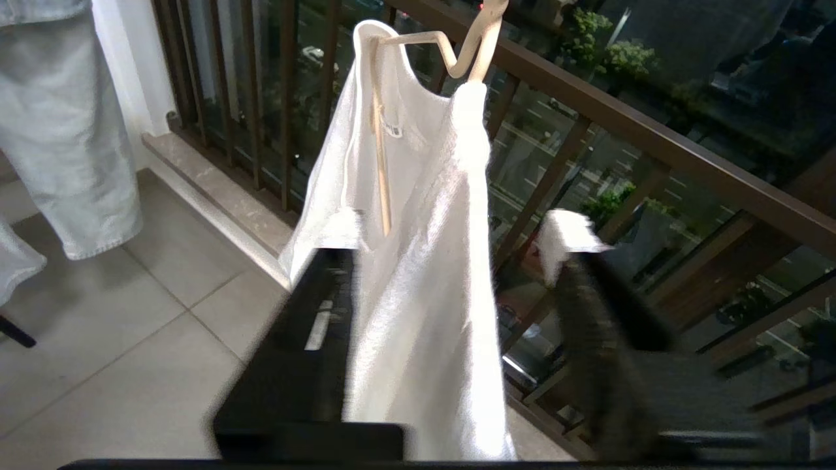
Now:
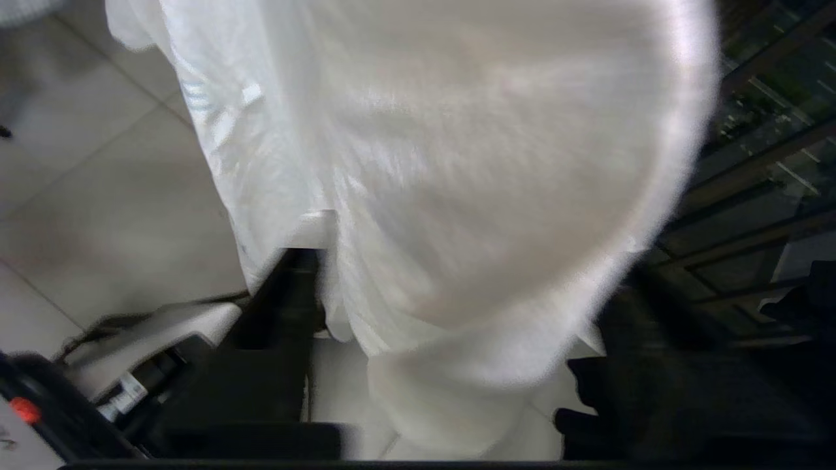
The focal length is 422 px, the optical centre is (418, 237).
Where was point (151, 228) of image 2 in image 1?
[156, 445]
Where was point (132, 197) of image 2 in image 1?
[143, 409]
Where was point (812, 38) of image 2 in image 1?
[793, 317]
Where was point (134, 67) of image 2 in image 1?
[170, 276]
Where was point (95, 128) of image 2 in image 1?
[121, 335]
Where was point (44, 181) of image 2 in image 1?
[56, 393]
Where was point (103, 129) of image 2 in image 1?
[128, 336]
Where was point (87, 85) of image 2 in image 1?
[122, 293]
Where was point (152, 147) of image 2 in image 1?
[172, 355]
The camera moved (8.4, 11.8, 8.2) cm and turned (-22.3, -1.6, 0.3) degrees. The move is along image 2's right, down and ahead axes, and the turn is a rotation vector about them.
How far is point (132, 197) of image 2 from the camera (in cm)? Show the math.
In image 1: (143, 409)
Lens distortion: small
Corrected for the turn = (143, 409) rotated by (22.3, 1.6, -0.3) degrees = (179, 236)
Parallax in x = 179 - 132 = 47 px
Pixels from centre = 179 - 418 = -239 px
Depth = (focal length * move right - pixels from centre * move ahead) / parallax = (422 * 8.4 - (-239) * 8.2) / 47 = (3544.8 - (-1959.8)) / 47 = 5504.6 / 47 = 117.1 cm
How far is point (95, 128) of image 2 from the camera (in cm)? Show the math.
In image 1: (121, 335)
Lens distortion: small
Corrected for the turn = (121, 335) rotated by (22.3, 1.6, -0.3) degrees = (142, 170)
Parallax in x = 142 - 95 = 47 px
Pixels from centre = 142 - 418 = -276 px
Depth = (focal length * move right - pixels from centre * move ahead) / parallax = (422 * 8.4 - (-276) * 8.2) / 47 = (3544.8 - (-2263.2)) / 47 = 5808 / 47 = 123.6 cm
